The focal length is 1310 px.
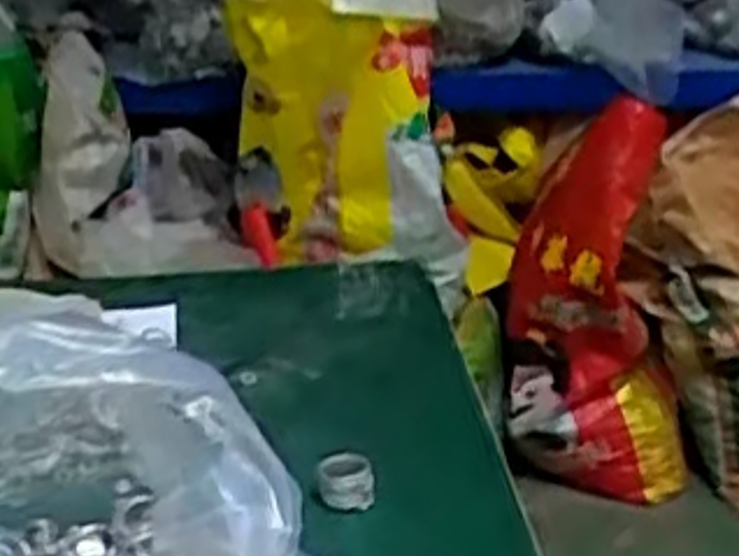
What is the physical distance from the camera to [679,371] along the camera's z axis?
193.5 centimetres

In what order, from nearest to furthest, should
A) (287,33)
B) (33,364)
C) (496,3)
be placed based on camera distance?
(33,364) → (287,33) → (496,3)

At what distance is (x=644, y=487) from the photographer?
196.7 centimetres

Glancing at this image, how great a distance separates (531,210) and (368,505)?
128.7 centimetres

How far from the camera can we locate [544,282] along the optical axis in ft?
5.962

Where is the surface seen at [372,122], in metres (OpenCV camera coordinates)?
(0.004, -0.201, 1.701)

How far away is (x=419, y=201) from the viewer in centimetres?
171.1

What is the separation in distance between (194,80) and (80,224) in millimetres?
351

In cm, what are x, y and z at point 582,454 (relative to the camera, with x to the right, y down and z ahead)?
(31.3, 26.0, 192.8)

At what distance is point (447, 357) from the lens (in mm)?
789

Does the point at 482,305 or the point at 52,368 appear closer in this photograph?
the point at 52,368

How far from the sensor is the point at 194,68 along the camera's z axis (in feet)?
6.057

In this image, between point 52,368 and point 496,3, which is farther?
point 496,3

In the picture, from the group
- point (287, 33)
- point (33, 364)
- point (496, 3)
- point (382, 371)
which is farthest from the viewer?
point (496, 3)

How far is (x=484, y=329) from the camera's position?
195.8 cm

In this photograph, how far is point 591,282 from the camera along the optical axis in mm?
1799

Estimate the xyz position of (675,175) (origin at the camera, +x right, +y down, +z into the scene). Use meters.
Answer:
(0.412, -0.137, 1.786)

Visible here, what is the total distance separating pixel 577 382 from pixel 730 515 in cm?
33.8

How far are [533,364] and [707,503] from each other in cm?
35.6

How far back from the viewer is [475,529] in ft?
2.155

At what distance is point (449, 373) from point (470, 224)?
4.005 feet

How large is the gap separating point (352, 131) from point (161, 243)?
36.2 centimetres

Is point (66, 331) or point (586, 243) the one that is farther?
point (586, 243)
